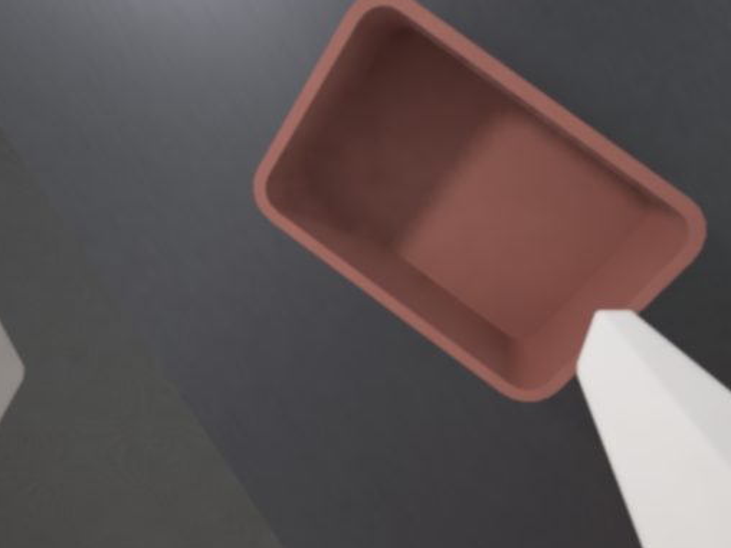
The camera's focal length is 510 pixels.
**distance pixel <46, 274> and pixel <20, 334>
Measure in centimetres.**
25.4 centimetres

**camera to the tray located at <469, 197> distance pls
Measure in centimetres.**
22.4 centimetres

**How much distance separates the camera from pixel <518, 331> in centimetres?**
23.6 centimetres

**Which of pixel <36, 307> or pixel <534, 184> is the shorter distance from the camera?**
Pixel <534, 184>

